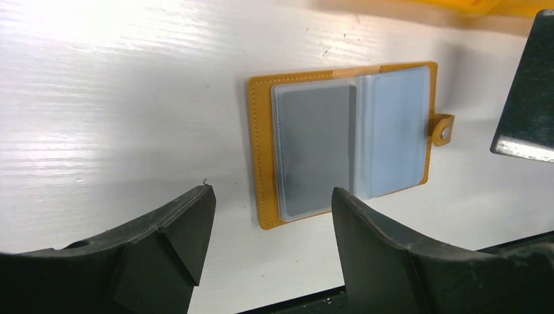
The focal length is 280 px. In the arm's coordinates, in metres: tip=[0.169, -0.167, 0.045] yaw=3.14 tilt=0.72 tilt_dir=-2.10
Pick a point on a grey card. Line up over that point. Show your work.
Grey card: at (314, 106)
Spot straight below the gripper: (249, 169)
Gap right in the picture ≈ 0.046 m
Gap up in the picture ≈ 0.039 m
Picture right, in the arm's axes = (cos(yaw), sin(yaw)) = (cos(3.14), sin(3.14)) = (-1.000, 0.002)
Picture up, in the arm's axes = (-sin(yaw), cos(yaw)) = (-0.002, -1.000)
Move = gap right * picture right + gap up * picture up = 0.046 * (-1.000, 0.002) + 0.039 * (-0.002, -1.000) = (-0.046, -0.039) m
New position = tip + move = (0.169, -0.167) + (-0.046, -0.039) = (0.123, -0.206) m
Distance to move = sqrt((-0.046)^2 + (-0.039)^2) = 0.060 m
Lined up to begin with (within 0.02 m)? 0.060 >= 0.02, so no
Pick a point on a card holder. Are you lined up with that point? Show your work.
Card holder: at (345, 122)
Spot straight below the gripper: (249, 169)
Gap right in the picture ≈ 0.071 m
Gap up in the picture ≈ 0.027 m
Picture right, in the arm's axes = (cos(yaw), sin(yaw)) = (cos(3.14), sin(3.14)) = (-1.000, 0.002)
Picture up, in the arm's axes = (-sin(yaw), cos(yaw)) = (-0.002, -1.000)
Move = gap right * picture right + gap up * picture up = 0.071 * (-1.000, 0.002) + 0.027 * (-0.002, -1.000) = (-0.071, -0.027) m
New position = tip + move = (0.169, -0.167) + (-0.071, -0.027) = (0.098, -0.194) m
Distance to move = sqrt((-0.071)^2 + (-0.027)^2) = 0.076 m
Lined up (within 0.02 m)? 0.076 >= 0.02, so no
